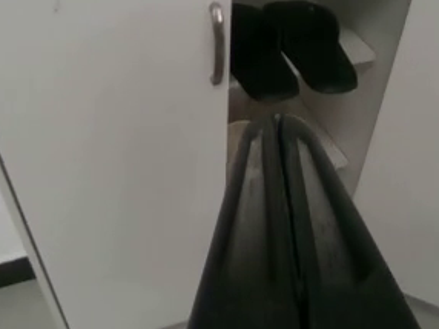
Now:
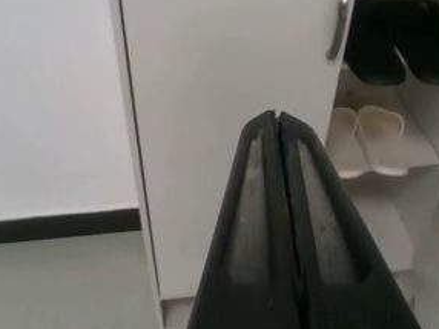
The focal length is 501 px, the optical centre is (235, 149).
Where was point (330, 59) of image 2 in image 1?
[215, 83]
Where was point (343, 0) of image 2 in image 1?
[218, 20]
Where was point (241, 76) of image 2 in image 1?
[120, 112]
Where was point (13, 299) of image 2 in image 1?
out of view
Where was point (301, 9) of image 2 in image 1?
[174, 35]
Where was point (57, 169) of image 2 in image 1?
out of view
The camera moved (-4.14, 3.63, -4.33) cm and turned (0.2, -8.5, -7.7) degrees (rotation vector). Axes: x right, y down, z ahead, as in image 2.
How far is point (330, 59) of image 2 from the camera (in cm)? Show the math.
In image 1: (215, 83)
Lens distortion: small
With the camera's turn undone = (215, 83) rotated by (-0.2, 8.5, 7.7) degrees = (298, 87)
Parallax in x = 298 - 330 = -32 px
Pixels from centre = 298 - 235 = 63 px
Depth = (focal length × move right - pixels from centre × move ahead) / parallax = (501 × (-4.14) - 63 × (-4.33)) / (-32) = (-2074.14 - (-272.79)) / (-32) = -1801.35 / (-32) = 56.3 cm
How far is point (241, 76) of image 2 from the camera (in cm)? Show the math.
In image 1: (120, 112)
Lens distortion: small
With the camera's turn undone = (120, 112) rotated by (-0.2, 8.5, 7.7) degrees = (202, 105)
Parallax in x = 202 - 241 = -39 px
Pixels from centre = 202 - 235 = -33 px
Depth = (focal length × move right - pixels from centre × move ahead) / parallax = (501 × (-4.14) - (-33) × (-4.33)) / (-39) = (-2074.14 - 142.89) / (-39) = -2217.03 / (-39) = 56.8 cm
